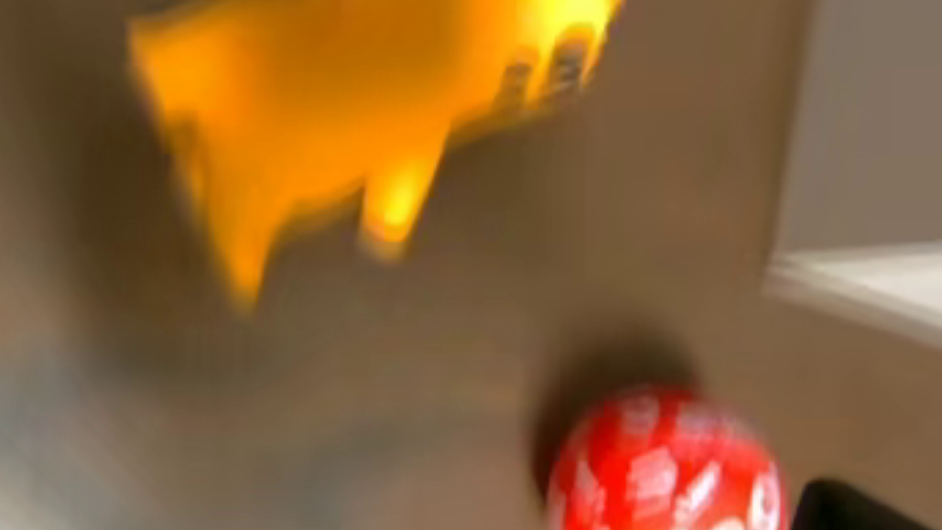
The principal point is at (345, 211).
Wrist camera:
### x, y, z in centimeters of the yellow toy relative to the camera (x right, y up, z backward)?
[1.4, 4.2, -22.0]

### Estimate the offset from the camera to the red lettered ball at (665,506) in centimeters, expressed along x right, y up, z backward.
[8.1, -7.5, -22.6]

